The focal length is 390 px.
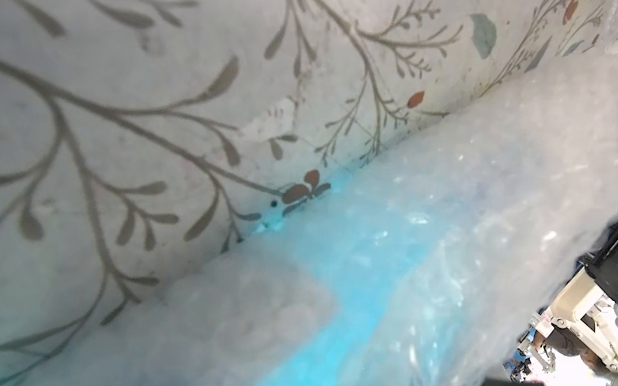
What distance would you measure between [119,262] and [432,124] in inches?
4.27

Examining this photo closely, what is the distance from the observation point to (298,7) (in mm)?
85

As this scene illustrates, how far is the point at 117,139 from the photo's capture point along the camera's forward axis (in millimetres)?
79

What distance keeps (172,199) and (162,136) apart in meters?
0.01

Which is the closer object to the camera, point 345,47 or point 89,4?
point 89,4

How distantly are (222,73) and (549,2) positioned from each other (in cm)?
14.2

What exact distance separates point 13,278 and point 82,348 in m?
0.03

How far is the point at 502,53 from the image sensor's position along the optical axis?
148mm

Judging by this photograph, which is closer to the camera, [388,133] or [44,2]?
[44,2]

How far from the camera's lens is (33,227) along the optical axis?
79mm

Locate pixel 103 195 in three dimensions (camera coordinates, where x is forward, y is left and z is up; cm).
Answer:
(8.3, 3.7, -0.1)

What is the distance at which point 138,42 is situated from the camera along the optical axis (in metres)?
0.07

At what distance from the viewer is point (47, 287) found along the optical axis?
0.285ft

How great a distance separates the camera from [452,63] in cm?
13.0

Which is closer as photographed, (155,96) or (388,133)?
(155,96)

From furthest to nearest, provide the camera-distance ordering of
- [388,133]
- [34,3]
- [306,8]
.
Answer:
[388,133], [306,8], [34,3]

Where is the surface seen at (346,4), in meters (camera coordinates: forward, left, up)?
(0.092, -0.010, 0.040)

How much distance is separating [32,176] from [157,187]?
0.066 feet

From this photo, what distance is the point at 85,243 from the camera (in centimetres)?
8.6

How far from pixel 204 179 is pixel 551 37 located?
16.8 cm

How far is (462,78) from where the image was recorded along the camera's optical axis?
0.459 feet

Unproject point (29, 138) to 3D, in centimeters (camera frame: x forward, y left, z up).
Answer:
(7.1, 4.2, 0.7)

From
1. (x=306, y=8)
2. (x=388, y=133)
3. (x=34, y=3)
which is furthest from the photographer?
(x=388, y=133)
